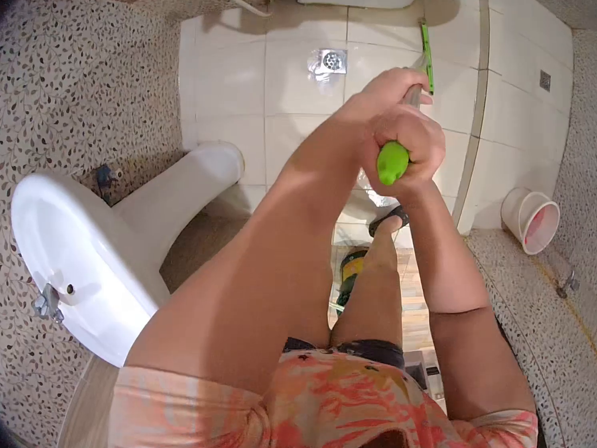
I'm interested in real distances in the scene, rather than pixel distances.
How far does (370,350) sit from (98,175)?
0.841 meters

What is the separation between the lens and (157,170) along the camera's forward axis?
827 mm

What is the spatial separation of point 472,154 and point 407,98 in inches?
30.13

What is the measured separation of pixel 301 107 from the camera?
866mm

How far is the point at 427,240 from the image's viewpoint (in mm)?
249

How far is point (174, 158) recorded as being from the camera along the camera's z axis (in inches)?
36.13

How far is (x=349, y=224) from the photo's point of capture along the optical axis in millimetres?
1079

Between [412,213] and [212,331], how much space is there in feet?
0.729

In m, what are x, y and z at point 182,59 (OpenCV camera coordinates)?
(-0.509, -0.684, 0.777)

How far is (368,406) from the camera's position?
0.155m

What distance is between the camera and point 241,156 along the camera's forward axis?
95.7cm

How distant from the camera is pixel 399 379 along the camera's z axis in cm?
21.3

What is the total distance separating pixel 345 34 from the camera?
68.7cm

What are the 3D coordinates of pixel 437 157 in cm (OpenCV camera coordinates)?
(11.5, -5.6, 17.6)

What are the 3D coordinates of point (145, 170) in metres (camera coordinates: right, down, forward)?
(-0.558, -0.190, 0.746)
